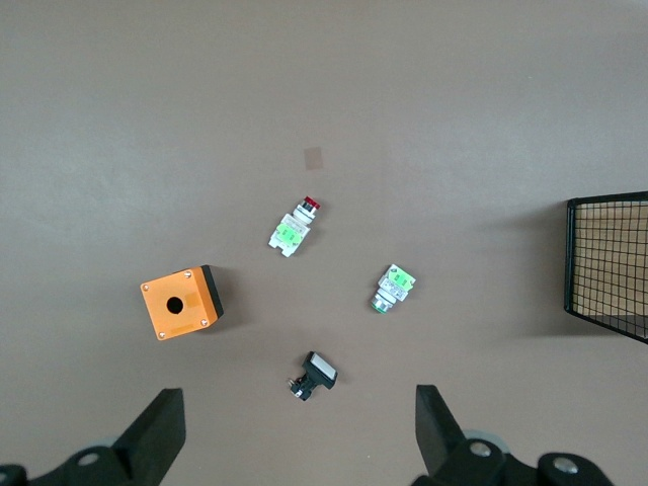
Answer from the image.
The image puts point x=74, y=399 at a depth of 57.5 cm.
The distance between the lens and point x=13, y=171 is 55.2 cm.
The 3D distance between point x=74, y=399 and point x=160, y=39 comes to 53.1 cm.
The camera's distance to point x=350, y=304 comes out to 55.1 cm.
